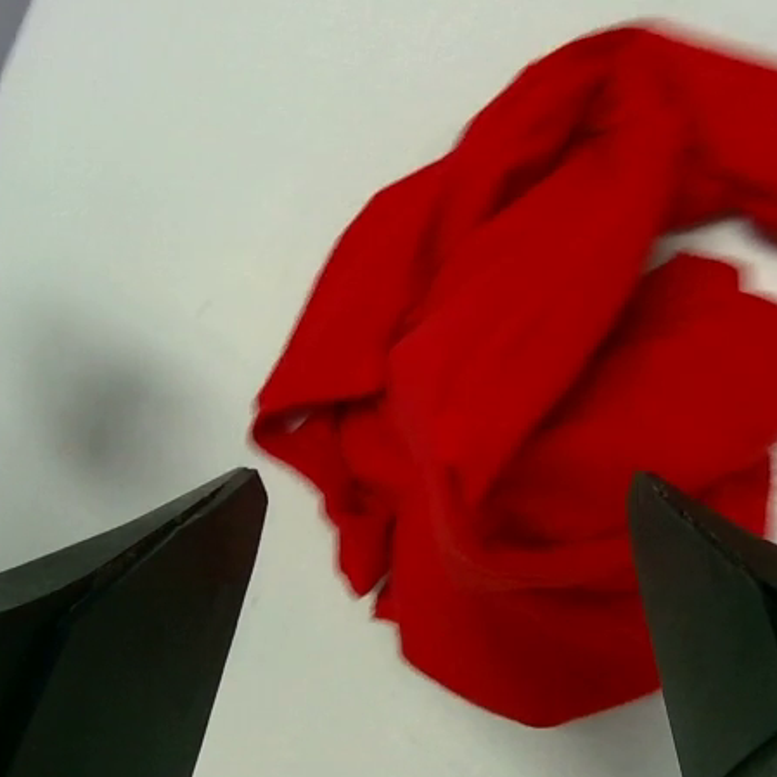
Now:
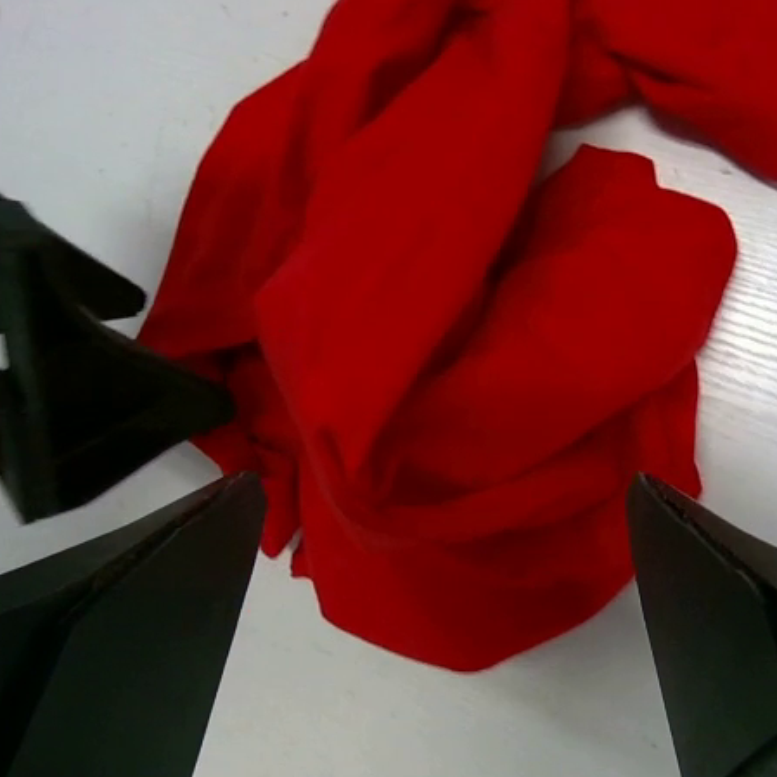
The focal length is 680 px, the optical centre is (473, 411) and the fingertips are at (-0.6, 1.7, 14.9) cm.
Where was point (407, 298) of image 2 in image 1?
[527, 364]
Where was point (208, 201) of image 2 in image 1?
[344, 271]
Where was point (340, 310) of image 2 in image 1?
[469, 370]
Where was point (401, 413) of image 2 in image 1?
[511, 464]
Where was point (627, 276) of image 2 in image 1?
[713, 366]
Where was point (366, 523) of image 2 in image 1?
[473, 559]
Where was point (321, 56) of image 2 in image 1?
[458, 158]
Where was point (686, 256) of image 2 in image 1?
[770, 354]
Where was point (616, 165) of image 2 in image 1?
[706, 270]
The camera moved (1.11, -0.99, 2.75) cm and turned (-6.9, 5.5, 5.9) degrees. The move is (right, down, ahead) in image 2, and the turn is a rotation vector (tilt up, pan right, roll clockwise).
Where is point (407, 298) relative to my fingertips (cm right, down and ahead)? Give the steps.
Match in image 1: (527, 364)
Lens distortion: small
Without the rotation = (527, 364) rotated by (6.9, -5.5, -5.9) degrees = (453, 279)
Shift in x = 453 − 407 = 46 px
Pixels from centre = 453 − 473 = -20 px
Depth = (focal length × move right − pixels from centre × move ahead) / shift = (680 × 1.11 − (-20) × 2.75) / 46 = (754.8 − (-55)) / 46 = 809.8 / 46 = 17.6 cm
Right of the camera = (x − centre x) × depth / focal length = (407 − 473) × 17.6 / 680 = -1.7 cm
Down from the camera = (y − centre y) × depth / focal length = (298 − 411) × 17.6 / 680 = -2.9 cm
Offset = (right, down, depth) − fingertips = (-1.7, -2.9, 17.6) − (-0.6, 1.7, 14.9) = (-1.1, -4.6, 2.7) cm
Between the fingers? no
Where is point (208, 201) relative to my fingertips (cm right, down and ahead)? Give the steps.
Match in image 1: (344, 271)
Lens distortion: small
Without the rotation = (344, 271) rotated by (6.9, -5.5, -5.9) degrees = (251, 197)
Shift in x = 251 − 208 = 43 px
Pixels from centre = 251 − 473 = -222 px
Depth = (focal length × move right − pixels from centre × move ahead) / shift = (680 × 1.11 − (-222) × 2.75) / 43 = (754.8 − (-610.5)) / 43 = 1365.3 / 43 = 31.8 cm
Right of the camera ≈ -12.5 cm
Down from the camera ≈ -10.0 cm
Offset = (right, down, depth) − fingertips = (-12.5, -10.0, 31.8) − (-0.6, 1.7, 14.9) = (-11.9, -11.7, 16.9) cm
Between the fingers? no
